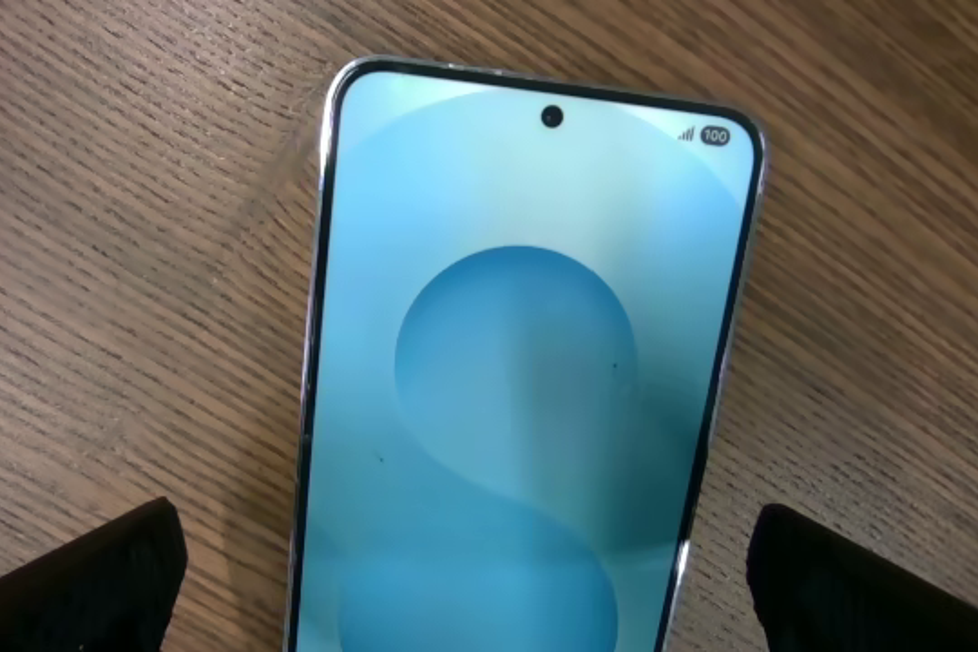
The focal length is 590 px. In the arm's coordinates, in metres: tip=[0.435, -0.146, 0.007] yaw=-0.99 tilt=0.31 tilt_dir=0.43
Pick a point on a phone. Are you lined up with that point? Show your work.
Phone: pixel (511, 363)
Where the gripper would land: (467, 507)
Error right in the picture ≈ 0.008 m
Error up in the picture ≈ 0.026 m
Picture right, in the arm's axes = (cos(yaw), sin(yaw)) = (cos(-0.99), sin(-0.99)) = (0.549, -0.836)
Picture up, in the arm's axes = (-sin(yaw), cos(yaw)) = (0.836, 0.549)
Move = error right × picture right + error up × picture up = 0.008 × (0.549, -0.836) + 0.026 × (0.836, 0.549) = (0.026, 0.008) m
Goal = tip + move = (0.435, -0.146) + (0.026, 0.008) = (0.461, -0.138) m
Distance to move = √(0.026² + 0.008²) = 0.027 m
Lined up (within 0.02 m)? 0.027 ≥ 0.02, so no
